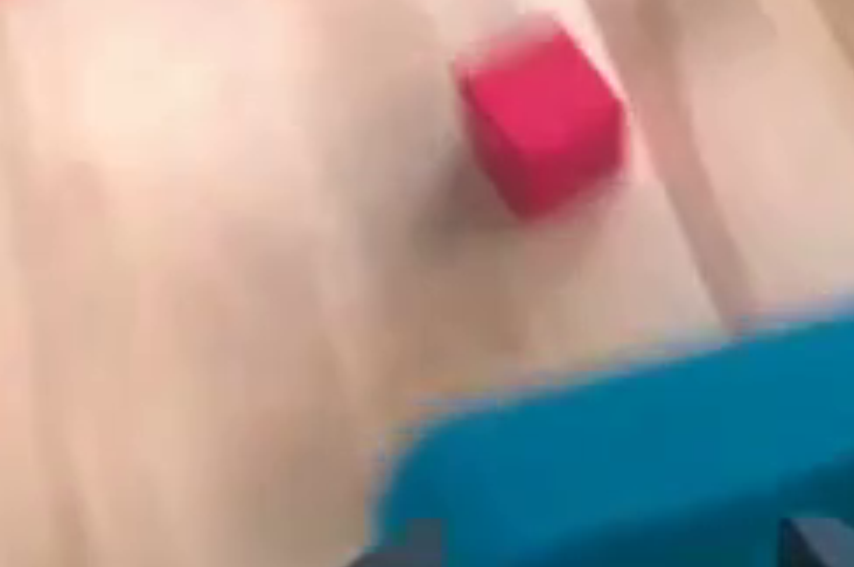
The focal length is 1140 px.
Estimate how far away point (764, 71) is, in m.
0.293
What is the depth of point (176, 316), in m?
0.275
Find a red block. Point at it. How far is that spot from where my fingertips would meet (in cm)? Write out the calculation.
Where the fingertips would meet: at (625, 560), depth ≈ 10.9 cm
Red block: at (540, 99), depth ≈ 25.8 cm
Forward = object depth - fingertip depth = 25.8 - 10.9 = 14.9 cm
Right of the fingertips ≈ -0.5 cm
Down from the fingertips ≈ -7.9 cm
Straight-line distance = √(forward² + right² + down²) = √(14.9² + (-0.5)² + (-7.9)²) = 16.9 cm
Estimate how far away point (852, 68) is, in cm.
29.2
